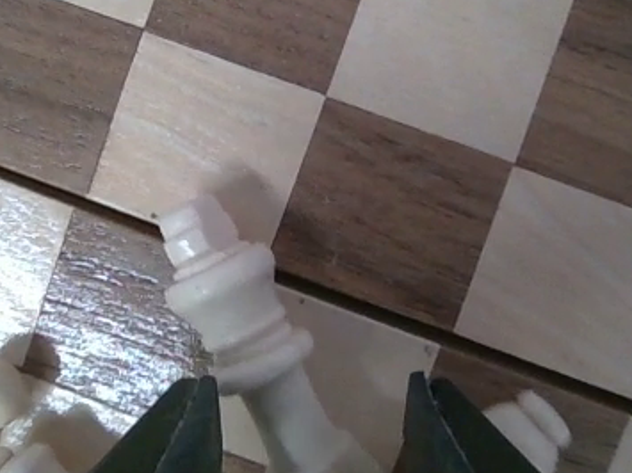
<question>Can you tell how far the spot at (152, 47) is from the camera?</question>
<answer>About 10.7 cm.</answer>
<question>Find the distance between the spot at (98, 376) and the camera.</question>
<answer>About 11.3 cm.</answer>
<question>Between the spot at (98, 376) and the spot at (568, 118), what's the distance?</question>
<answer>About 8.4 cm.</answer>
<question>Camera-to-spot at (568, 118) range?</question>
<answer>About 10.5 cm.</answer>
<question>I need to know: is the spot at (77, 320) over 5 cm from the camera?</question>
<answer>Yes.</answer>
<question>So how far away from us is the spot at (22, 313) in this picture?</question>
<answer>About 11.3 cm.</answer>
